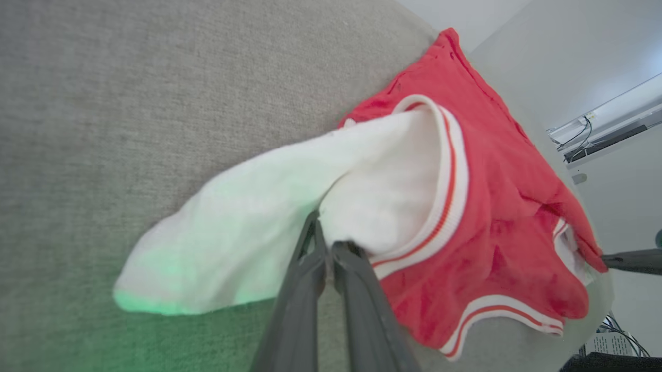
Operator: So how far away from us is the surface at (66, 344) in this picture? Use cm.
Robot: 7.3 cm
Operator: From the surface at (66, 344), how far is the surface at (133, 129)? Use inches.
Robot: 2.9 in
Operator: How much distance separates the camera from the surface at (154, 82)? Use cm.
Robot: 10.7 cm
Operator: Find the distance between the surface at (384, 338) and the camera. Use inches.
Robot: 2.2 in
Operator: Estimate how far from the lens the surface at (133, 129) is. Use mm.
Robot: 97 mm
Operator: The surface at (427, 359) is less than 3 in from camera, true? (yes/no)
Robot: no
